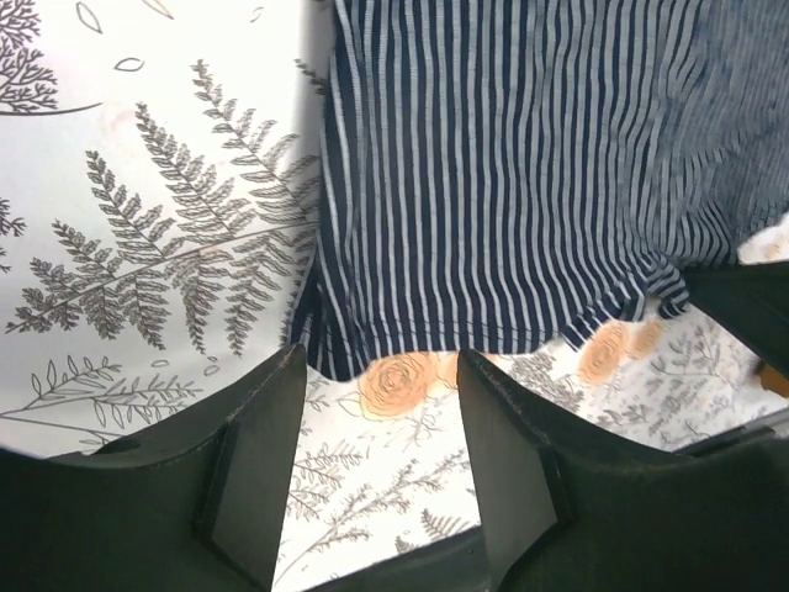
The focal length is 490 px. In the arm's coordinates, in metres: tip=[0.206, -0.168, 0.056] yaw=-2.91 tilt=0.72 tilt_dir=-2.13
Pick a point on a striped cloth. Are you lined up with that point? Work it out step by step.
Striped cloth: at (535, 157)
Where the gripper would land if lowered vertically: (333, 320)
Offset right in the image ≈ 0.092 m
Offset up in the image ≈ 0.052 m
Image right, in the arm's axes = (cos(yaw), sin(yaw)) = (cos(-2.91), sin(-2.91)) = (-0.973, -0.230)
Image up, in the arm's axes = (-sin(yaw), cos(yaw)) = (0.230, -0.973)
Move = offset right × image right + offset up × image up = 0.092 × (-0.973, -0.230) + 0.052 × (0.230, -0.973) = (-0.078, -0.072) m
Goal = tip + move = (0.206, -0.168) + (-0.078, -0.072) = (0.128, -0.240) m
Distance to move = √((-0.078)² + (-0.072)²) = 0.106 m
Lined up (within 0.02 m)? 0.106 ≥ 0.02, so no
